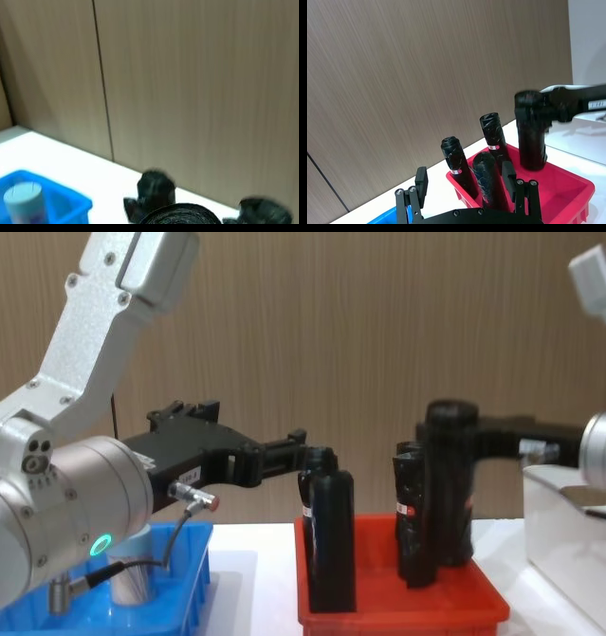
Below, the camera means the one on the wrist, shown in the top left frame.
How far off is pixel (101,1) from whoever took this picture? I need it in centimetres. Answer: About 58.8 centimetres from the camera.
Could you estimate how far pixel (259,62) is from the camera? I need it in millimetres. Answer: 423 millimetres from the camera.
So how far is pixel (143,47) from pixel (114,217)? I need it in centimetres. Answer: Somewhere around 28.6 centimetres.
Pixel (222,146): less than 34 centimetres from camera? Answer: nope
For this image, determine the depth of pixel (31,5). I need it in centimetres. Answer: 72.2 centimetres or so.
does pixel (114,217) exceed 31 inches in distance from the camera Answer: nope
